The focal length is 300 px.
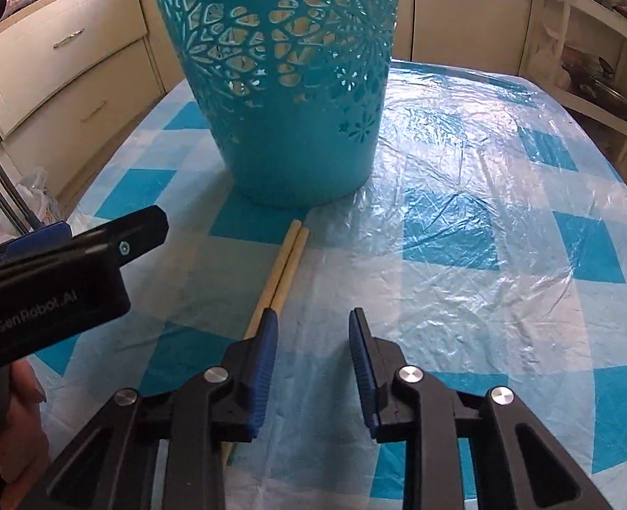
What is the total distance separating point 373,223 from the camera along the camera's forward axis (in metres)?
0.165

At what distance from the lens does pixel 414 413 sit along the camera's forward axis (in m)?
0.065

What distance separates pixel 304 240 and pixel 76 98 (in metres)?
1.168

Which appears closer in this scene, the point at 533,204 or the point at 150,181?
the point at 533,204

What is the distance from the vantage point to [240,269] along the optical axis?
6.01 inches

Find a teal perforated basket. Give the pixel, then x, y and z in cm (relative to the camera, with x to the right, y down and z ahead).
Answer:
(285,62), at (-1.1, -7.3, 9.9)

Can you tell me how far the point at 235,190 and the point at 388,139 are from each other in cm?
11.7

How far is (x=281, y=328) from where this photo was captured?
13.2 centimetres

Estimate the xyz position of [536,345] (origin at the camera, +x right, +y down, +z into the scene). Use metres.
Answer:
(0.106, 0.044, 0.111)

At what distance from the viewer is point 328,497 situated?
8.7cm

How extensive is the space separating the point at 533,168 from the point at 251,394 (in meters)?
0.242

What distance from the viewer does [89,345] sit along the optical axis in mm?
127

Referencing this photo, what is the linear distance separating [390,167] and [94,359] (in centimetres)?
21.3

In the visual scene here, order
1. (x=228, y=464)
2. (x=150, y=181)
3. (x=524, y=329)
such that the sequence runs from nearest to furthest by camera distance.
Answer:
(x=228, y=464) → (x=524, y=329) → (x=150, y=181)

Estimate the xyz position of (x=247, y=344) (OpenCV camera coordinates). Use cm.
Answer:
(-2.2, 2.9, 9.5)

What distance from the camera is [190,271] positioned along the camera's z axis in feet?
0.506

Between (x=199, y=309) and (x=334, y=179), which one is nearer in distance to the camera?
(x=199, y=309)

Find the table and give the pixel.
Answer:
(487, 220)

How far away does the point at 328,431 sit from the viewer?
104 mm
